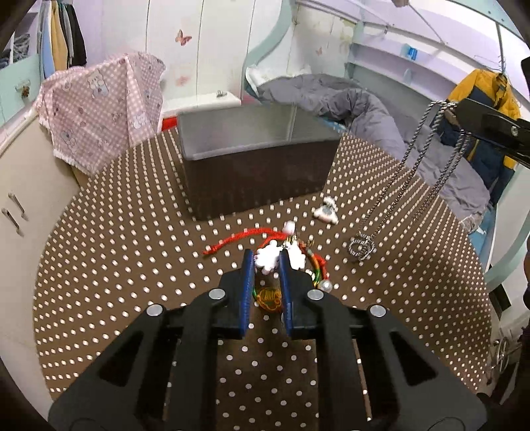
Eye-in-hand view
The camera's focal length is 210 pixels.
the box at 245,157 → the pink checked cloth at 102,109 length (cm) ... 87.3
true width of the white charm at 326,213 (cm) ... 2.1
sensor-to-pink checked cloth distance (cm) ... 57.5
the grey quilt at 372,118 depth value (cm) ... 80.0
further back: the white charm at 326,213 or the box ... white charm
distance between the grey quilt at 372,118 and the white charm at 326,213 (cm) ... 85.3
